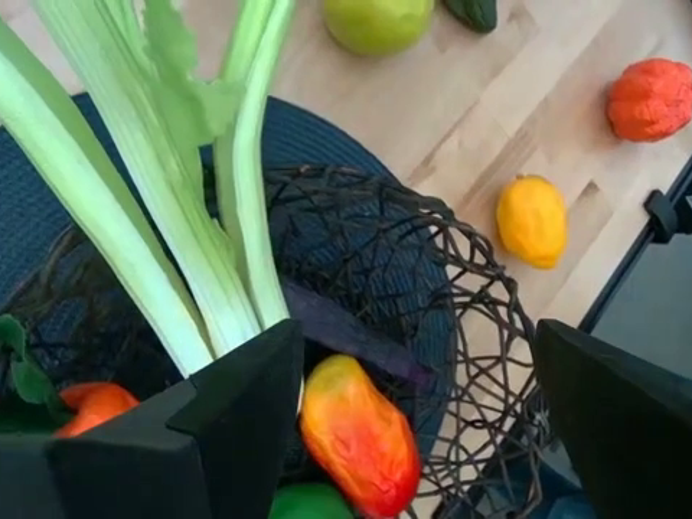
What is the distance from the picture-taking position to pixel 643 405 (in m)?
0.066

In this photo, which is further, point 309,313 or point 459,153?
point 459,153

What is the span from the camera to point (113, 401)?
0.736 ft

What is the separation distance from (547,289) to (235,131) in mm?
348

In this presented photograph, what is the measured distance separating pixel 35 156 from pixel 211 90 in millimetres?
58

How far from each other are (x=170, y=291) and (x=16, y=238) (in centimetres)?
13.8

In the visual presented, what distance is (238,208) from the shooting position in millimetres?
197

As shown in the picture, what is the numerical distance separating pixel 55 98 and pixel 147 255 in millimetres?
61

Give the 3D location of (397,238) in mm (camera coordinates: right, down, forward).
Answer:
(34, -13, 302)

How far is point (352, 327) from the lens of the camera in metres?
0.304

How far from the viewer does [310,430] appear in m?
0.292

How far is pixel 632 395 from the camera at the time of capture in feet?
0.225

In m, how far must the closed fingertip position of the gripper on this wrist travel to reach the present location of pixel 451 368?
0.242

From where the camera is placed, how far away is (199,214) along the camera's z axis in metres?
0.172

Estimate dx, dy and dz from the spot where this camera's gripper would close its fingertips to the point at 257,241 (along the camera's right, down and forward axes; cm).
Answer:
(-5.6, -2.8, 10.2)

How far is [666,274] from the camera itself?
1700mm

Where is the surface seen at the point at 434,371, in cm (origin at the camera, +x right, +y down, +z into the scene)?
(6.6, 8.3, 34.4)

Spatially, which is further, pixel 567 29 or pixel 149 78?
pixel 567 29

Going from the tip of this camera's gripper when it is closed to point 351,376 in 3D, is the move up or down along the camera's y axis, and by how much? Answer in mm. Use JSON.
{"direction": "down", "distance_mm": 55}

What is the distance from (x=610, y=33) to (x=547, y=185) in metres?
0.210

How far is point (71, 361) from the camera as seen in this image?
0.258 m

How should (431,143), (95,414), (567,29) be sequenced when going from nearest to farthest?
(95,414) < (431,143) < (567,29)

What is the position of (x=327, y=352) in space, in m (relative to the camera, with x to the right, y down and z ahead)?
(-0.011, 0.062, 0.310)

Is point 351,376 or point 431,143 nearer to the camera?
point 351,376

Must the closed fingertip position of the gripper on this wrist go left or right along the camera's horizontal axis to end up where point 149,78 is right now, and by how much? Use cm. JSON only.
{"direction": "left", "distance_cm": 7.6}

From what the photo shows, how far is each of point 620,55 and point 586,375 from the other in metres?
0.494

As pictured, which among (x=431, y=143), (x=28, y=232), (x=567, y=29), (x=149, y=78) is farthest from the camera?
(x=567, y=29)
